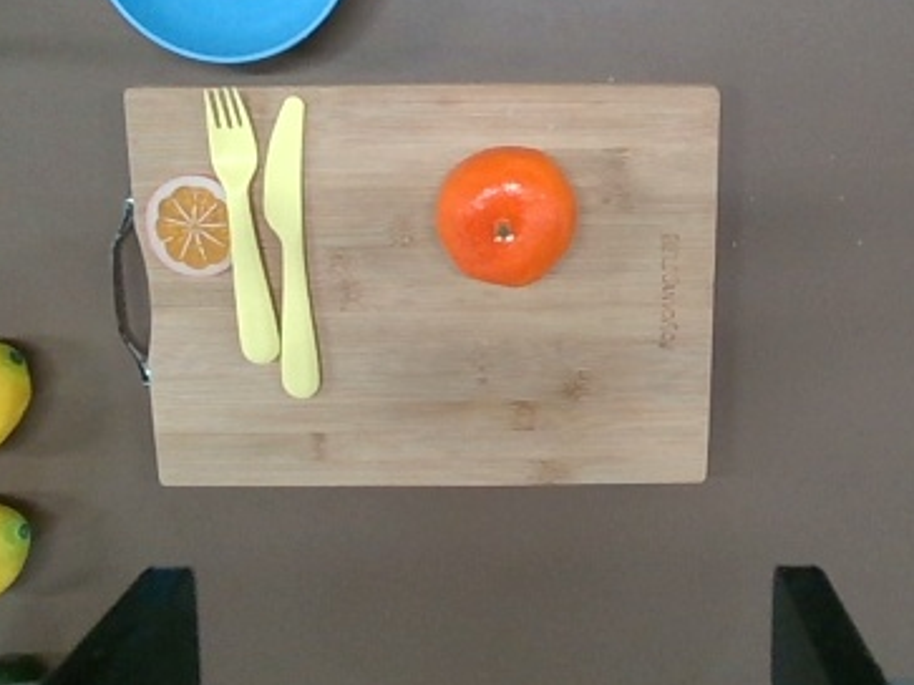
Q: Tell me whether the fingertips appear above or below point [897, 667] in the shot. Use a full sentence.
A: The fingertips appear above point [897, 667] in the shot.
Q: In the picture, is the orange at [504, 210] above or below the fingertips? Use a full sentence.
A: The orange at [504, 210] appears above the fingertips in the picture.
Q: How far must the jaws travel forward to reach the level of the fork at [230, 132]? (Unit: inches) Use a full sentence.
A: Looking down the gripper's axis, the fingertips are behind the fork at [230, 132] by 15 in.
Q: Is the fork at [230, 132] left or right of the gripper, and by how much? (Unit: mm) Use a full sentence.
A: The side offset from the fingertips to the fork at [230, 132] works out to 165 mm to the left.
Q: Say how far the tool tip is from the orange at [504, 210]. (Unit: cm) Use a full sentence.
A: The orange at [504, 210] is located 34 cm from the end effector's fingertips.
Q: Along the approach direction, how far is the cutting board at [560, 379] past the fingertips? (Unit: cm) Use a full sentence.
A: Measured along the approach axis, the fingertips are short of the cutting board at [560, 379] by 40 cm.
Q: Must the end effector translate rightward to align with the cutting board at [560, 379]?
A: Yep.
